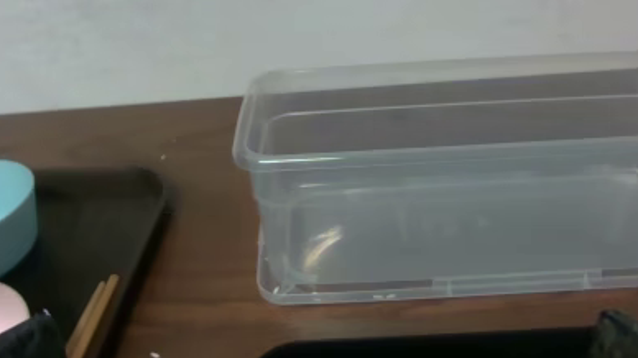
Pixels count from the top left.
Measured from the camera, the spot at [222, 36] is 22.7 inches away.
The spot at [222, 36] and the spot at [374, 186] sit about 13.8 inches from each other.
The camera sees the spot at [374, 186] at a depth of 11.6 inches.
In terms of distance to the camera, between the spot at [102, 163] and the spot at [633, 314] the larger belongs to the spot at [102, 163].
